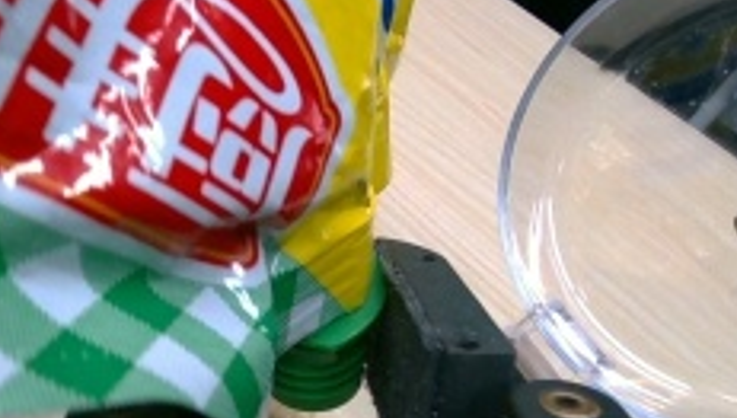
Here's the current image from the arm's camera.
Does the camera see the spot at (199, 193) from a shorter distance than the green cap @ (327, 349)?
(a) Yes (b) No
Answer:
(a)
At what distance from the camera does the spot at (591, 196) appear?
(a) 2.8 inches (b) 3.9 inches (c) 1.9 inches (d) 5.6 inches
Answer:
(d)
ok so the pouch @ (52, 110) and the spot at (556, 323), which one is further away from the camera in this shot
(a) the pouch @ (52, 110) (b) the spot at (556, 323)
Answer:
(b)
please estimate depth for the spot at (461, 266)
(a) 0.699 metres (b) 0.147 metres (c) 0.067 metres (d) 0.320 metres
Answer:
(d)
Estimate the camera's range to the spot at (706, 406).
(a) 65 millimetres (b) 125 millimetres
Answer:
(b)
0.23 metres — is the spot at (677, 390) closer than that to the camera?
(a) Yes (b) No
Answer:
(a)
